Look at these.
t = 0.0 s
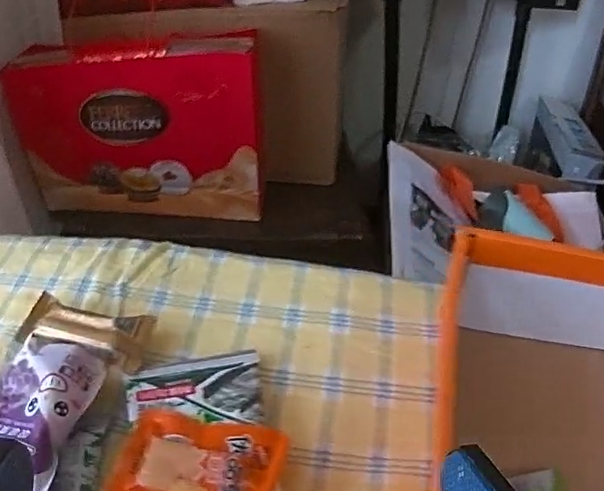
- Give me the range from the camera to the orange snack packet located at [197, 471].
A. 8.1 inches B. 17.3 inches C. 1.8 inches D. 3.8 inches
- A
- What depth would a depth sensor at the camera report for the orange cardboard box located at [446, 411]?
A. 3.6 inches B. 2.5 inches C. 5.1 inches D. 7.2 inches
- D
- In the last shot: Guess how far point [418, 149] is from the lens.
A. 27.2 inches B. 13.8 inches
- A
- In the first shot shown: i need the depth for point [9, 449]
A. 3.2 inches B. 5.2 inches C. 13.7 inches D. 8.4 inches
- A
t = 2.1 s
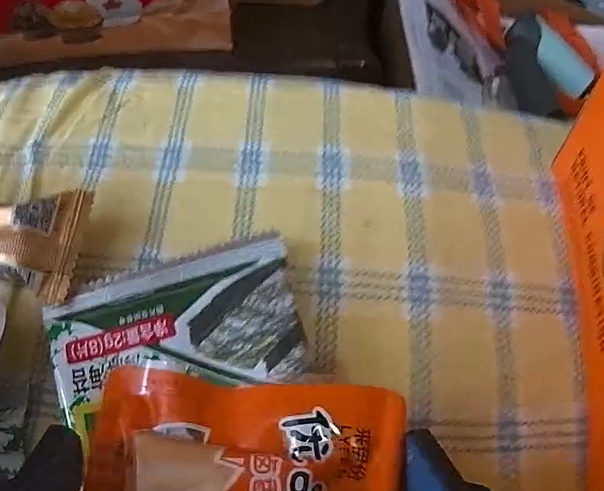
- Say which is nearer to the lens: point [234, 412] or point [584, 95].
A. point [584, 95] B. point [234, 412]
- B
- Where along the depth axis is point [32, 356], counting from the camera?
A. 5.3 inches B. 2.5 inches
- A
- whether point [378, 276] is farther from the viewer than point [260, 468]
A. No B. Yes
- B
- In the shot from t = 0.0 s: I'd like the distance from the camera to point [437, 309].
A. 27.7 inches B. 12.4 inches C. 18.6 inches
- B
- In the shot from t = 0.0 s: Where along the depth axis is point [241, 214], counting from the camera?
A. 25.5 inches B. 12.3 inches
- A
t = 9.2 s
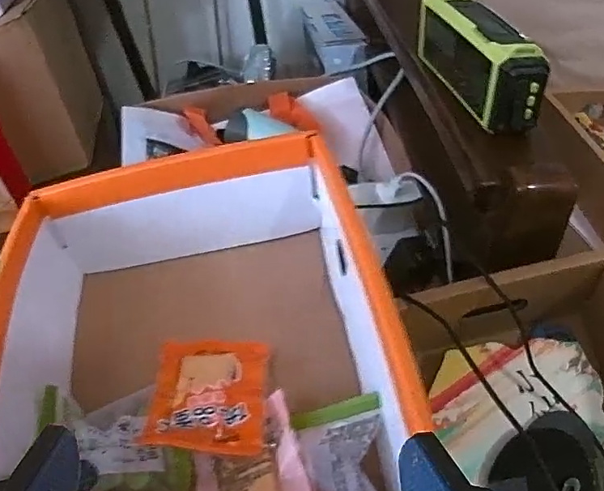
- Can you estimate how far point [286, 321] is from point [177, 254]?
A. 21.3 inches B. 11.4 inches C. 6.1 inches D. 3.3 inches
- D
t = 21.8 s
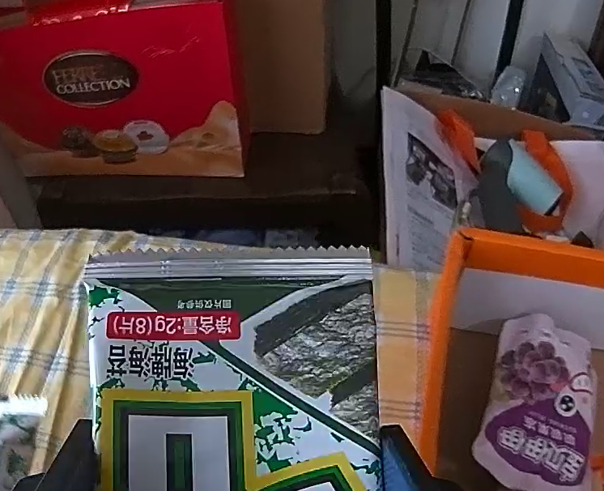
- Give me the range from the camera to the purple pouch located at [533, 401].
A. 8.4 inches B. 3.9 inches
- A
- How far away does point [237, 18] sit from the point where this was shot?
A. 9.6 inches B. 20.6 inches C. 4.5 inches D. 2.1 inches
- B
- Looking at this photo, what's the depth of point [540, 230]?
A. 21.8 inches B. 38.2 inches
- A
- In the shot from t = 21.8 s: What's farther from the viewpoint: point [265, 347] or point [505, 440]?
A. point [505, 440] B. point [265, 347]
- A
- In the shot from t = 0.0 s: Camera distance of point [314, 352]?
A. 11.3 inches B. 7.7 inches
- A
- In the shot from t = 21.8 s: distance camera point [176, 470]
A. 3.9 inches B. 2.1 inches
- A
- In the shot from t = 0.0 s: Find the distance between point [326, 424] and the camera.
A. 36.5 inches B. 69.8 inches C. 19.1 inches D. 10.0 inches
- D
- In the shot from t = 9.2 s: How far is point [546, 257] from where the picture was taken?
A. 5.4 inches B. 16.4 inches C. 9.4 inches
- B
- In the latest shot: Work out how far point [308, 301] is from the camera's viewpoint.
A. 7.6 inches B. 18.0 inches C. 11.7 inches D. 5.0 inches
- D
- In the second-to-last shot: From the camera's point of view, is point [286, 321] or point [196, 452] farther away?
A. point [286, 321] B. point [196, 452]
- A
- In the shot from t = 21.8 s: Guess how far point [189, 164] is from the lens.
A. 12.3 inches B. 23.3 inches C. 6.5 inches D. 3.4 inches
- B
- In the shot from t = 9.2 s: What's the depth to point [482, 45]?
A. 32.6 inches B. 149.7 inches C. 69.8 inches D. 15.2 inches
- D
